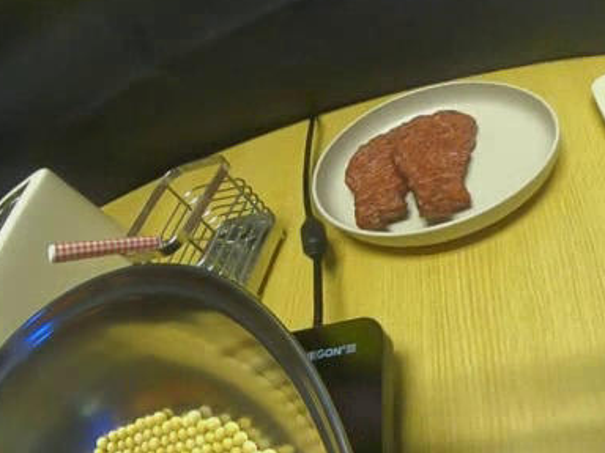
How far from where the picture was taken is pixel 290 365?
12.4cm

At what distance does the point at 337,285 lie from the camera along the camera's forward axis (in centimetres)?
36.2

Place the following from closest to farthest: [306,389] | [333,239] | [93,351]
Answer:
[306,389], [93,351], [333,239]

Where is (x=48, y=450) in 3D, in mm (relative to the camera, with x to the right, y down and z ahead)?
(-141, 112, 215)

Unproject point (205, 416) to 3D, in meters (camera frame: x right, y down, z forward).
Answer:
(-0.045, 0.086, 0.198)

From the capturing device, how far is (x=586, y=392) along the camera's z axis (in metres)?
0.213

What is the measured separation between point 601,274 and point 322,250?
0.185m

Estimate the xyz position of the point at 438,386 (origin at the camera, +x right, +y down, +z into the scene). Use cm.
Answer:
(7.6, 10.2, 26.3)

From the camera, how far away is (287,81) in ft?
1.748

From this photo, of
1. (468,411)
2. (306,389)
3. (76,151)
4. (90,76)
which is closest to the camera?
(306,389)

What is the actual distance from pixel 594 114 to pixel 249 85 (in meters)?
0.348

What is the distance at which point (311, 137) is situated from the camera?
0.502m

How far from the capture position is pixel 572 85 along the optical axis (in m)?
0.415

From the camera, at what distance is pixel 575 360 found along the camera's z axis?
0.230m

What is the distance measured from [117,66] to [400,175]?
36.5 centimetres

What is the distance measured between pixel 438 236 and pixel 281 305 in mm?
131

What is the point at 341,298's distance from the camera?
351 millimetres

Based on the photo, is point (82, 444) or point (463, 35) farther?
point (463, 35)

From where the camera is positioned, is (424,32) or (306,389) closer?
(306,389)

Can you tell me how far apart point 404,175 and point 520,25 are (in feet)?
0.758

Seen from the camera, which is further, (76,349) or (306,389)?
(76,349)

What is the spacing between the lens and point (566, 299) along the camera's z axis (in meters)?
0.261
